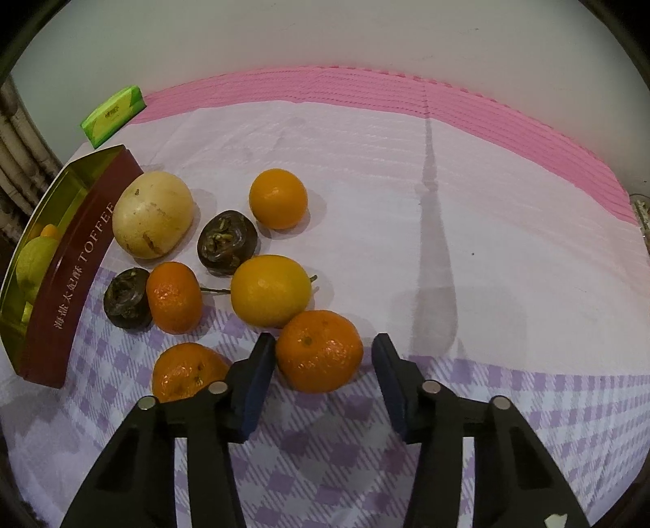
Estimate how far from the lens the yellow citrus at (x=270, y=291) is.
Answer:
11.1 cm.
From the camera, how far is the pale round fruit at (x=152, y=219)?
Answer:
12.8 cm.
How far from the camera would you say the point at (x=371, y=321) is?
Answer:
13.3 cm.
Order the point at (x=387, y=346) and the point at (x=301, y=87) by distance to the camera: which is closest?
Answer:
The point at (x=387, y=346).
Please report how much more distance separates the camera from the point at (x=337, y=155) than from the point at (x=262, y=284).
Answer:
8.1 cm.
